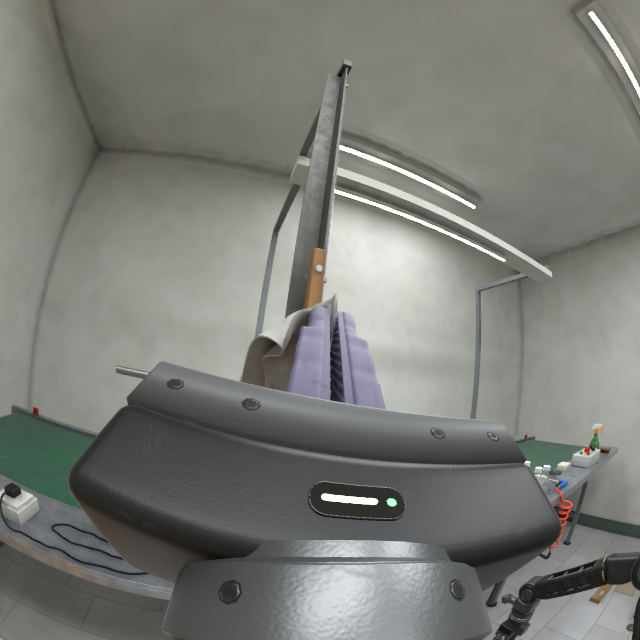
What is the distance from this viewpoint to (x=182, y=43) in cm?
80.9

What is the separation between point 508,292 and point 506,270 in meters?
0.262

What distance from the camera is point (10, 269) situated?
2.957ft

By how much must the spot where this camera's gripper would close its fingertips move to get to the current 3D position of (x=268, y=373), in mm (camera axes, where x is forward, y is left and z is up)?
(14, 43, -34)

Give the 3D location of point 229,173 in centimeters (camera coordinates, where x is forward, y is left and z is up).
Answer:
(183.8, 66.9, 108.2)

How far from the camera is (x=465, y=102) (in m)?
1.063

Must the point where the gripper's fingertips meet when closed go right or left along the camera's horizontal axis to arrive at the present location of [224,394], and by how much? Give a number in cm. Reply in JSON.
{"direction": "left", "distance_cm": 3.0}

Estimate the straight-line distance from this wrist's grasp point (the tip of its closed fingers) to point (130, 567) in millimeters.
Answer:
664

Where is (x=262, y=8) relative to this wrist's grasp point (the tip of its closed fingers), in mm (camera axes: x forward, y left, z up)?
(490, 255, 1355)

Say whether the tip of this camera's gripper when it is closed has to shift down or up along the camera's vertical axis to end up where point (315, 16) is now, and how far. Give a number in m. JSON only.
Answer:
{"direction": "up", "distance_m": 1.319}

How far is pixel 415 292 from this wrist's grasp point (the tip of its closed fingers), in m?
2.170

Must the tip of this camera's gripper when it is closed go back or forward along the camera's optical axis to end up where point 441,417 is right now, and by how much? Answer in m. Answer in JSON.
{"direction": "back", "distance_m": 0.109}

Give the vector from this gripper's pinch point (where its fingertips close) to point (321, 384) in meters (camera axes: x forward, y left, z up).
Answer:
(-0.086, 0.006, -0.019)

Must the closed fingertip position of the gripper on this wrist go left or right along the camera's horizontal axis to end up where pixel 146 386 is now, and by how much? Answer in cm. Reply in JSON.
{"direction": "left", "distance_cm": 5.0}

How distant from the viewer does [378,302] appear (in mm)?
2073

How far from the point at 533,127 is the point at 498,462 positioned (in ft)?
6.302

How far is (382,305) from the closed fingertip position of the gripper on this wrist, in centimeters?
195.4

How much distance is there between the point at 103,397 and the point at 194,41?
6.777ft

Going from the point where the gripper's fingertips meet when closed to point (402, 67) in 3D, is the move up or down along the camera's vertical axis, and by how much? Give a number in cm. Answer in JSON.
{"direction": "up", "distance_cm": 122.8}

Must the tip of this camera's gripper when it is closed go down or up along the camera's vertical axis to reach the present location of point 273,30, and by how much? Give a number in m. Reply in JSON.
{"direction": "up", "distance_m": 1.327}
